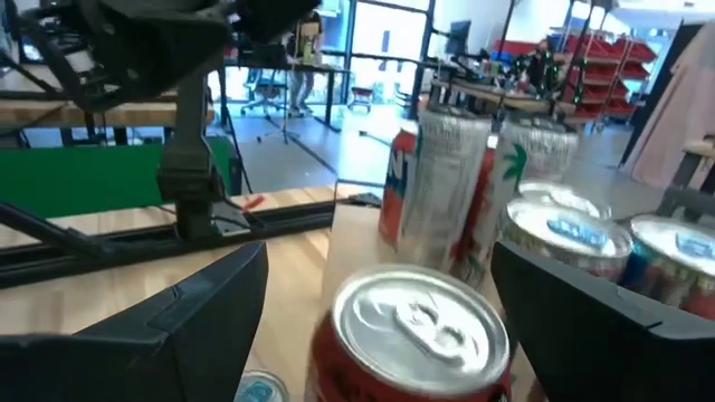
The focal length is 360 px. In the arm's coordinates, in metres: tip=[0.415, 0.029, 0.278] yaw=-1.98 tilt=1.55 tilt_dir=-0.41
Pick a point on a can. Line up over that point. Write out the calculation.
Can: pixel (419, 324)
Spot straight below the gripper: (382, 314)
Gap right in the image ~ 0.011 m
Gap up in the image ~ -0.004 m
Image right, in the arm's axes = (cos(yaw), sin(yaw)) = (cos(-1.98), sin(-1.98)) = (-0.398, -0.917)
Image up, in the arm's axes = (-sin(yaw), cos(yaw)) = (0.917, -0.398)
Move = gap right * image right + gap up * image up = 0.011 * (-0.398, -0.917) + (-0.004) * (0.917, -0.398) = (-0.008, -0.008) m
New position = tip + move = (0.415, 0.029) + (-0.008, -0.008) = (0.407, 0.021) m
Length of the move = sqrt((-0.008)**2 + (-0.008)**2) = 0.011 m
Already lined up (within 0.02 m)? 0.011 < 0.02, so yes
